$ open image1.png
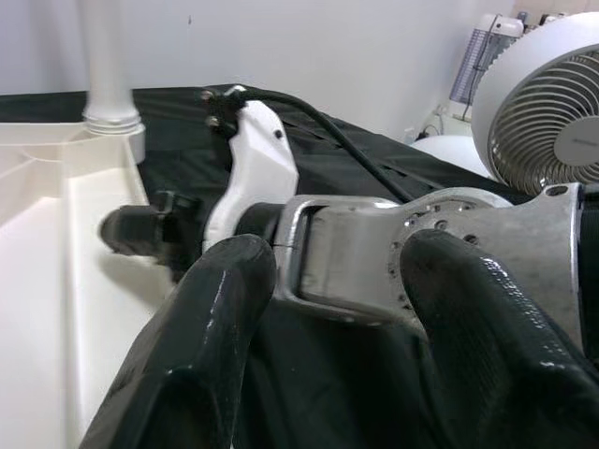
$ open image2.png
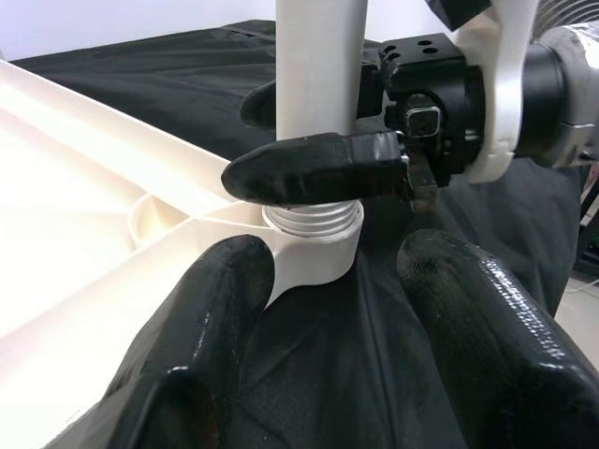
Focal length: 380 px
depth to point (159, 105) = 387 millimeters.
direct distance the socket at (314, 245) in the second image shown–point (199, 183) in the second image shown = 86 millimeters.
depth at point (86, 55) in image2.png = 489 millimeters.
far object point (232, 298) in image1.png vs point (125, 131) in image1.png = Point (125, 131) in image1.png.
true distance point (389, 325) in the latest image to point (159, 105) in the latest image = 320 millimeters.
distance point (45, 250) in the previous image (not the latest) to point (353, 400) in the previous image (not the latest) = 207 millimeters.
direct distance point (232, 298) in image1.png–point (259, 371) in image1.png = 152 millimeters.
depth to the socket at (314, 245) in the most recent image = 186 millimeters.
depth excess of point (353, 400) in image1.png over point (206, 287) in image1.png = 133 millimeters.
